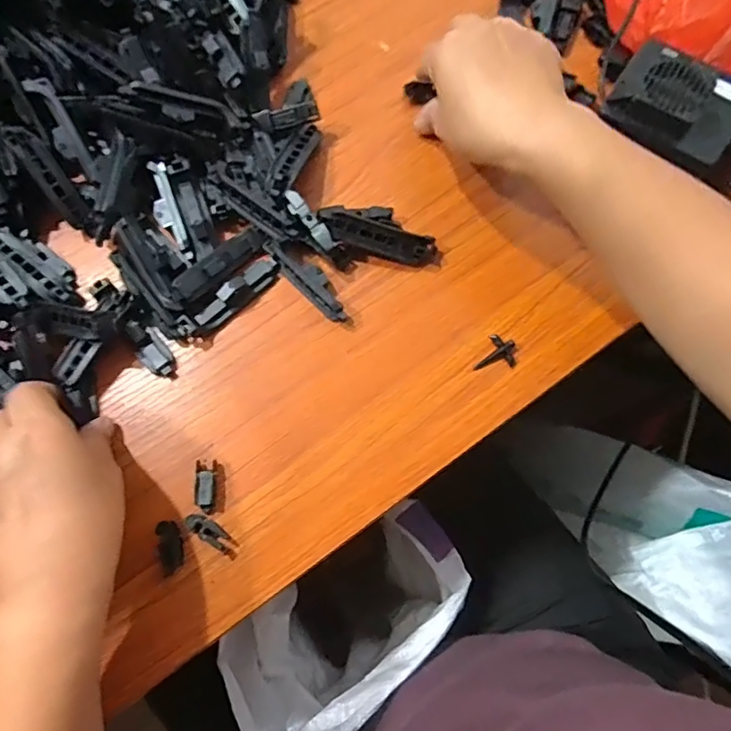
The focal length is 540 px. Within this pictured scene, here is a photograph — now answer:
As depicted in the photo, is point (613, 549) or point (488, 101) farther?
point (613, 549)

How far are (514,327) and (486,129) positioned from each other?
0.387ft

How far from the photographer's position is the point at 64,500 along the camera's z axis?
9.44 inches

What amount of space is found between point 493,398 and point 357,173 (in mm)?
183

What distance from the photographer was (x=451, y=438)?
0.330 m

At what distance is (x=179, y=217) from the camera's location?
35.0cm

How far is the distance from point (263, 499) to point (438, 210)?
0.225 meters

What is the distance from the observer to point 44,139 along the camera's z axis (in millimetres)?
344

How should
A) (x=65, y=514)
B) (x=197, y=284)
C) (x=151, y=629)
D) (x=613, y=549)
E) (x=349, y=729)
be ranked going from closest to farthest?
1. (x=65, y=514)
2. (x=151, y=629)
3. (x=197, y=284)
4. (x=349, y=729)
5. (x=613, y=549)

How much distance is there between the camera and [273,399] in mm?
333

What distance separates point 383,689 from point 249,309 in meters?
0.285

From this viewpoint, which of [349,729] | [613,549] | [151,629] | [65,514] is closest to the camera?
[65,514]

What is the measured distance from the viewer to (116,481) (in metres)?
0.273

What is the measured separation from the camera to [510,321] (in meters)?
0.353

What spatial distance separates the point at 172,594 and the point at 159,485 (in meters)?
0.062

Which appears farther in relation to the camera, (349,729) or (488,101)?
(349,729)

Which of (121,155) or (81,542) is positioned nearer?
(81,542)

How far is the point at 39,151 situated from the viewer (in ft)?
1.130

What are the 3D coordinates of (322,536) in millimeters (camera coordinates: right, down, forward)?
(-25, 99, 310)

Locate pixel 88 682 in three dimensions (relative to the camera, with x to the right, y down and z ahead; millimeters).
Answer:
(-123, 140, 228)

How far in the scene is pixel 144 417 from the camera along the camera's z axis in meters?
0.326

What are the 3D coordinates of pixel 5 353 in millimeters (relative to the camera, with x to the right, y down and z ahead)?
(-225, -7, 326)

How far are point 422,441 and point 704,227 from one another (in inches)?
7.04
